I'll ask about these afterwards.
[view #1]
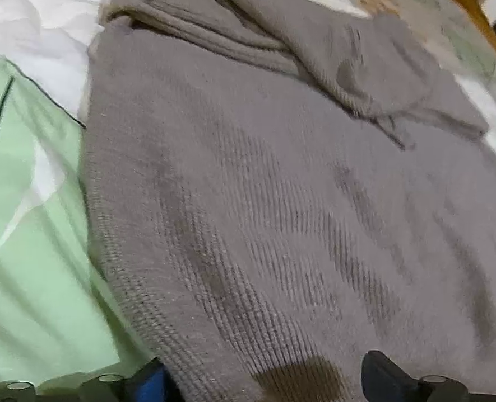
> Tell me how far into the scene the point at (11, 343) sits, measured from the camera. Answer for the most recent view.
Along the camera's viewing axis, the point at (11, 343) is 10.6 centimetres out.
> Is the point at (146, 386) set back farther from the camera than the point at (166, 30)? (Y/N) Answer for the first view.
N.
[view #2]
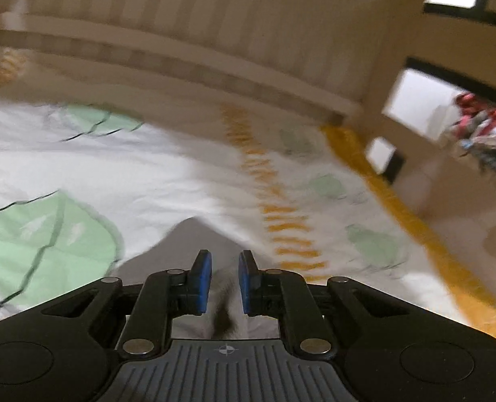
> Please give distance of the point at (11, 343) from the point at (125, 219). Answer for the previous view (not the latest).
The segment joining the point at (11, 343) and the point at (125, 219) has a length of 6.5 centimetres.
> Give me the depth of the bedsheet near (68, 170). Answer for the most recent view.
From where the picture was taken, the bedsheet near (68, 170) is about 47.5 centimetres away.
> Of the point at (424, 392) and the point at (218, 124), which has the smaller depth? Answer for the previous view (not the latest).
Comparing how far the point at (424, 392) and the point at (218, 124) are from the camera, the nearer is the point at (424, 392).
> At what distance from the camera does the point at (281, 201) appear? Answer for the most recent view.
The estimated depth of the point at (281, 201) from the camera is 65.0 centimetres.
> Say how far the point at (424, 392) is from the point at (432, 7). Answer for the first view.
The estimated distance from the point at (432, 7) to the point at (424, 392) is 95.1 centimetres.
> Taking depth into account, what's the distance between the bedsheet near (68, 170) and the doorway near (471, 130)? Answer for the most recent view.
Going straight from the bedsheet near (68, 170) to the doorway near (471, 130) covers 156.2 centimetres.
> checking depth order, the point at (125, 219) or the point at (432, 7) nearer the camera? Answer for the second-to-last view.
When the point at (125, 219) and the point at (432, 7) are compared by distance to the camera, the closer is the point at (125, 219).
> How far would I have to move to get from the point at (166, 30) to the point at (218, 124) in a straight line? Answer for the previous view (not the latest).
As the crow flies, the point at (166, 30) to the point at (218, 124) is 10.8 centimetres.
